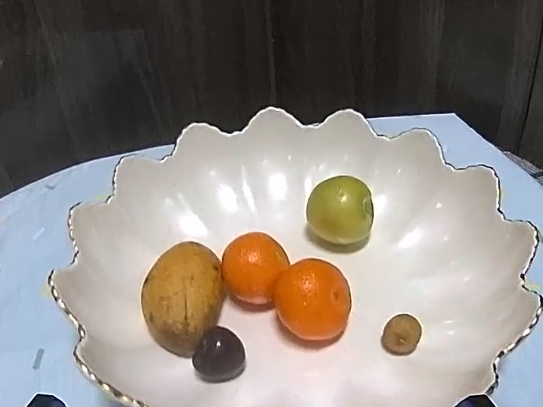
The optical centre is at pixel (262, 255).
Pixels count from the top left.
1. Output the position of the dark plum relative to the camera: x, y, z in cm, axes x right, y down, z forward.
(-2.2, 4.9, 26.0)
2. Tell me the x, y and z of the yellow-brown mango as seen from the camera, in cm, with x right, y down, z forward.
(-4.6, 1.9, 27.8)
